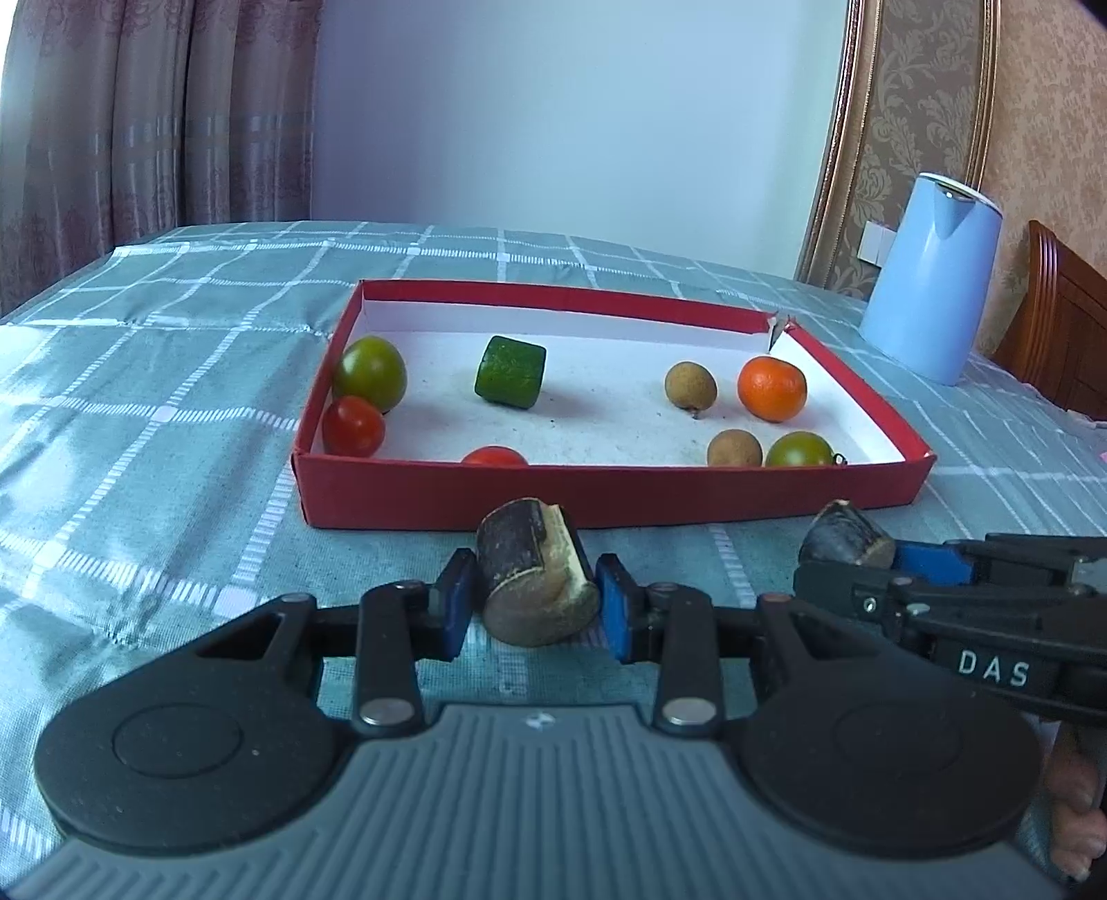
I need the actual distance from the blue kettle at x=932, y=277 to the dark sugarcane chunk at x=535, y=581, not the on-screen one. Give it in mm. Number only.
570

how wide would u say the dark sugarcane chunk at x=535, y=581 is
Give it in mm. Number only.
28

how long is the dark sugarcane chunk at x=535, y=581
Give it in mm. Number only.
43

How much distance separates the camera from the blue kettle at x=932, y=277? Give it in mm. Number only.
428

